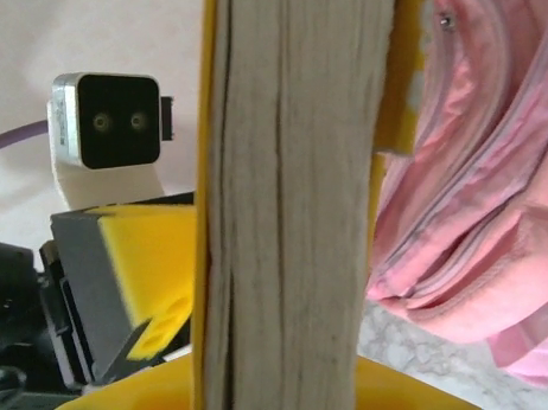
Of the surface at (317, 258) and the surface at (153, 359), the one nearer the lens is the surface at (317, 258).
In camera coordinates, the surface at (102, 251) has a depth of 0.14m.
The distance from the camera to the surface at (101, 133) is 0.20m.
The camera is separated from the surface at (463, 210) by 0.30m.
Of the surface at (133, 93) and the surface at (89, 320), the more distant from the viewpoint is the surface at (133, 93).
